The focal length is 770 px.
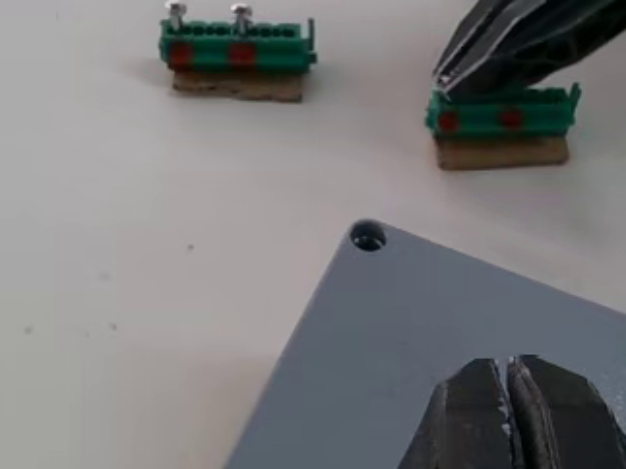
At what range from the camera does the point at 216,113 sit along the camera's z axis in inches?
10.17

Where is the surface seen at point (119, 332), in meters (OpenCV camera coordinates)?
(-0.050, 0.026, 0.208)

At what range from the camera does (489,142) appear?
243 millimetres

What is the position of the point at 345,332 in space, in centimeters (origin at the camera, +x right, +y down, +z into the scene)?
(0.6, 1.8, 14.3)

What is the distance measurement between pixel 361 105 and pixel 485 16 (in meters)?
0.06

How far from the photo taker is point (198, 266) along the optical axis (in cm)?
22.4

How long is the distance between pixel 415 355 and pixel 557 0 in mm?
120

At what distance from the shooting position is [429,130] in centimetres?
25.3

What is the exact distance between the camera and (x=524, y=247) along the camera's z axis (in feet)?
0.74

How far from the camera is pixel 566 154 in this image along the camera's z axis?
243 mm

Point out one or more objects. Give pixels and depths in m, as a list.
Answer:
- lid [373, 375]: 0.137 m

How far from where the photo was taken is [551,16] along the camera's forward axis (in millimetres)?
211

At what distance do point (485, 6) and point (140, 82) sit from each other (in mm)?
115

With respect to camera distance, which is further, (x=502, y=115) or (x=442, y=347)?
(x=502, y=115)

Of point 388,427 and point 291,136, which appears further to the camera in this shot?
point 291,136

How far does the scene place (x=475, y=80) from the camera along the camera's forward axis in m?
0.23
